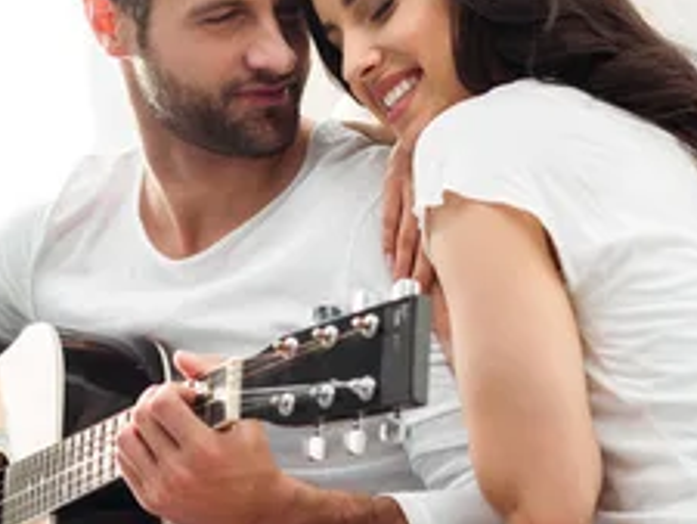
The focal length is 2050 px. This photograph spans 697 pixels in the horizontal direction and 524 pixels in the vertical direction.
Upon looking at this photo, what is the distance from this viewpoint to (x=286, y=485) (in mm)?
1345

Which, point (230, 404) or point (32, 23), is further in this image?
point (32, 23)

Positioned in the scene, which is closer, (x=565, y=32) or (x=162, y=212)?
(x=565, y=32)

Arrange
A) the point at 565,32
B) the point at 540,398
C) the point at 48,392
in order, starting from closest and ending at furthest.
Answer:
the point at 540,398 → the point at 565,32 → the point at 48,392

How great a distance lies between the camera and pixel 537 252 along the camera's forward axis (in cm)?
120

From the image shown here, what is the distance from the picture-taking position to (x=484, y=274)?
1182mm

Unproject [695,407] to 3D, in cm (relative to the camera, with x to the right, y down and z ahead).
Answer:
(20, 8, 120)

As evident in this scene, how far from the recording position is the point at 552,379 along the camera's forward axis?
3.80 feet

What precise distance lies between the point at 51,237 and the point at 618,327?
799 millimetres

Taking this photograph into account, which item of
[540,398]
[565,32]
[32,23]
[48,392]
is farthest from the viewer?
[32,23]

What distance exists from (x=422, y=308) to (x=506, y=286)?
60 mm

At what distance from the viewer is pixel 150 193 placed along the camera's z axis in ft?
5.98

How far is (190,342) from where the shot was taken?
1.69 metres

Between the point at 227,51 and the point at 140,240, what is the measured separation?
208mm

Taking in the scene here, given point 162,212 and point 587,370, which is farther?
point 162,212

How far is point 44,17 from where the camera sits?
2.96 m

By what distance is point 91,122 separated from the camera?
9.83 feet

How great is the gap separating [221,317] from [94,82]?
1.41m

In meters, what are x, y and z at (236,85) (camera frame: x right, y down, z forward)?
(-0.09, -0.14, 1.67)

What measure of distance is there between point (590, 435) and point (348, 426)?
0.19 m

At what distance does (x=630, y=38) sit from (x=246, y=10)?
40 centimetres

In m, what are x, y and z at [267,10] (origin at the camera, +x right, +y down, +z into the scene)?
(-0.07, -0.20, 1.67)

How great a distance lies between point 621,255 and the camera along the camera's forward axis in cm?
121
